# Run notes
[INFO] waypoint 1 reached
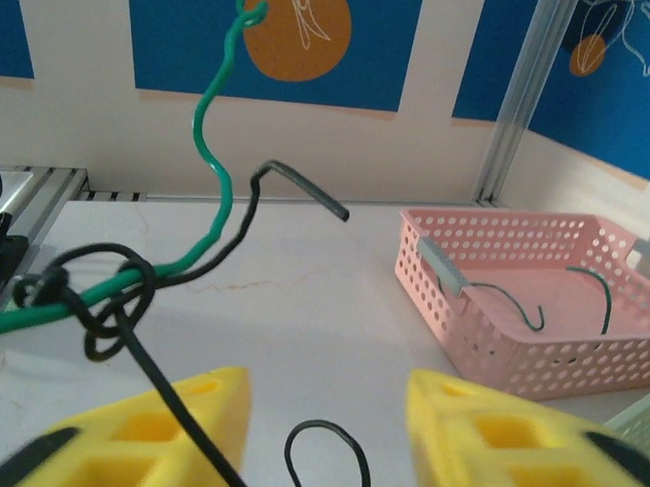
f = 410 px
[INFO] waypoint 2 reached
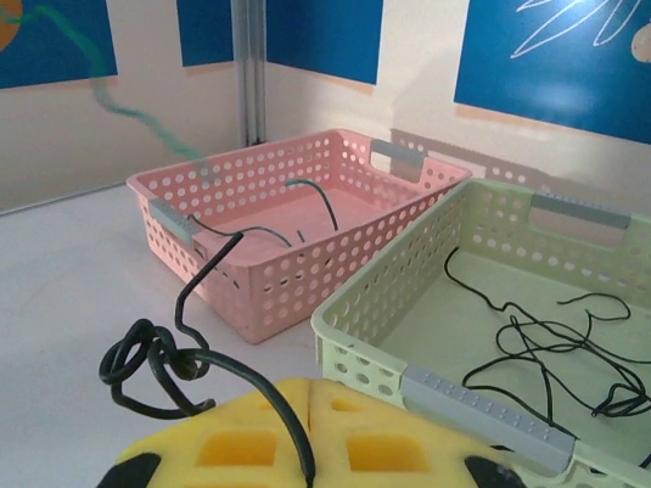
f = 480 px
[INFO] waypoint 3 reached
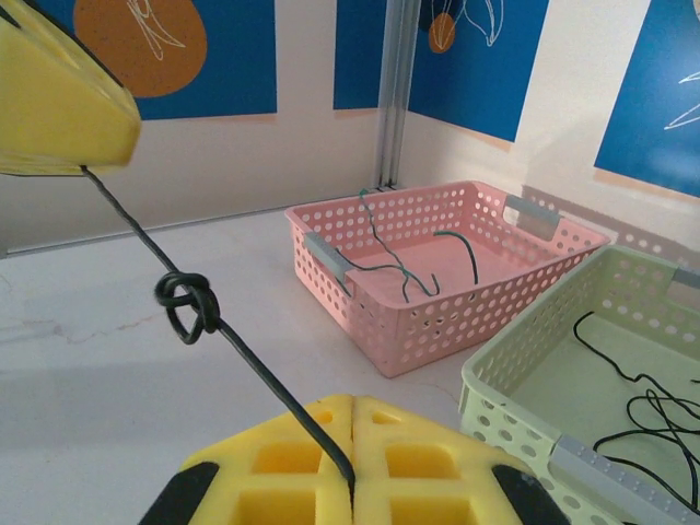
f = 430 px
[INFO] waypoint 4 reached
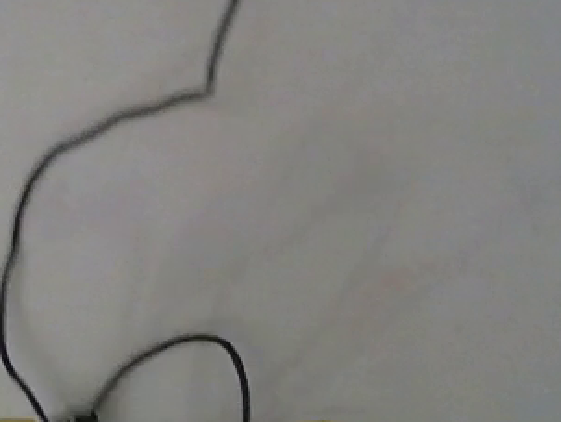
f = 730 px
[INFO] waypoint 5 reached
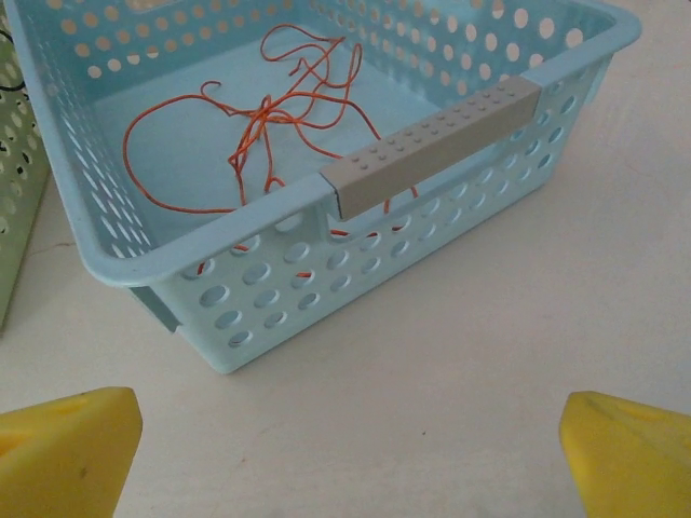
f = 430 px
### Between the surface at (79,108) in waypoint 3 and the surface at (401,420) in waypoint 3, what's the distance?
11.7 cm

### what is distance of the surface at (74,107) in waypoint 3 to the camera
11.7 cm

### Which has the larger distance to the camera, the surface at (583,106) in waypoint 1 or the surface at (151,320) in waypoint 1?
the surface at (583,106) in waypoint 1

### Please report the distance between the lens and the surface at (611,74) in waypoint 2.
45.7 cm

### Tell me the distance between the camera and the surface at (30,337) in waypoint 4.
18.0 cm

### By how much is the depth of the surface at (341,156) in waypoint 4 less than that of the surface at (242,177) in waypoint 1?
50.0 cm

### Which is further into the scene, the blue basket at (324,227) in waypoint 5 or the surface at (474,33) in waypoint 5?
the surface at (474,33) in waypoint 5

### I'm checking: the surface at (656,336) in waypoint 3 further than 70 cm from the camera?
no

